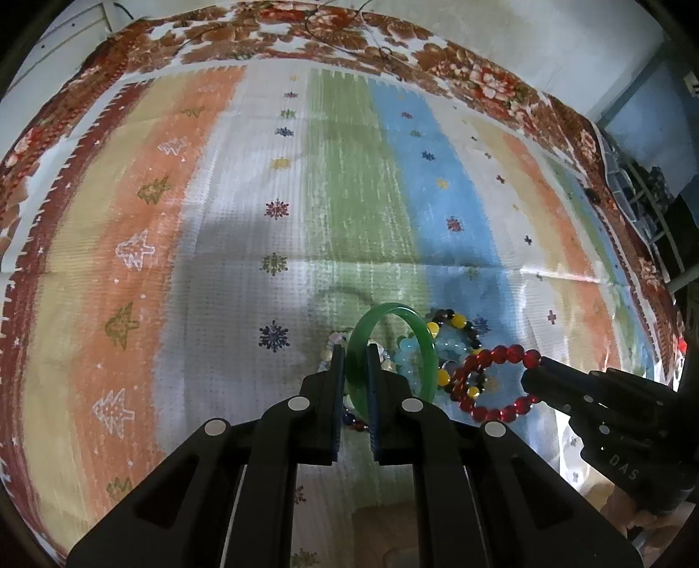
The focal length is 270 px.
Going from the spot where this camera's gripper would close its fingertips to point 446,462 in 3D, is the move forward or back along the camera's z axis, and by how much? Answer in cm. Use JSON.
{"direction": "back", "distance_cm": 7.7}

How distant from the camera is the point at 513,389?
0.732ft

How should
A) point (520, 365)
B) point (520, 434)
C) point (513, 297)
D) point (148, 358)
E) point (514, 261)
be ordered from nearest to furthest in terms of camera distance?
point (148, 358) → point (520, 434) → point (520, 365) → point (513, 297) → point (514, 261)

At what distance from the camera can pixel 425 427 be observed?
0.222 feet

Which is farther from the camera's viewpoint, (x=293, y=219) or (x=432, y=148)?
(x=432, y=148)

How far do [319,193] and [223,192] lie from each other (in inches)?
3.70

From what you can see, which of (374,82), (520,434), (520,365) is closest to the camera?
(520,434)

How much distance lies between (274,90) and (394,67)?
1.154 feet

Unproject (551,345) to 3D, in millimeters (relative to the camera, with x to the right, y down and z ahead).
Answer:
(243, 71, 262)

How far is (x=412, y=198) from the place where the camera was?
0.283 metres

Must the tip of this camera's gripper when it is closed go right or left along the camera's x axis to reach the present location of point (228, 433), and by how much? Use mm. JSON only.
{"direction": "left", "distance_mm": 36}

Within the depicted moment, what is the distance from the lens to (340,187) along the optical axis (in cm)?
26.1

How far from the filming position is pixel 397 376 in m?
0.095

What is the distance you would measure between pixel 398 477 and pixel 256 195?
273 millimetres

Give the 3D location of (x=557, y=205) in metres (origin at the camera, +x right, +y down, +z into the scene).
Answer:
(0.427, -0.174, 0.427)

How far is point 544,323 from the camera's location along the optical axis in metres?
0.273

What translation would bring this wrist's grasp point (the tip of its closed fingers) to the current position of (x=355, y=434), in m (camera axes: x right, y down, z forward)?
(0.001, 0.073, 0.047)

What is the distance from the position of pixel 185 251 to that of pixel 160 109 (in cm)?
27.3

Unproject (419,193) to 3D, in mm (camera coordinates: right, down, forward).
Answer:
(75, -109, 289)

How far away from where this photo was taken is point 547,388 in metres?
0.121

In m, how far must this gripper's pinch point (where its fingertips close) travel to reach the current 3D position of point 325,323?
0.077

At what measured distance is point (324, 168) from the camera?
0.266m

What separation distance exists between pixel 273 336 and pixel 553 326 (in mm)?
330

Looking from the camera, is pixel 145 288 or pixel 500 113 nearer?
pixel 145 288

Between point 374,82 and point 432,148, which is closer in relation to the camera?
point 432,148

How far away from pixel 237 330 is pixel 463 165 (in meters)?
0.368

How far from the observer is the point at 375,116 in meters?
0.343
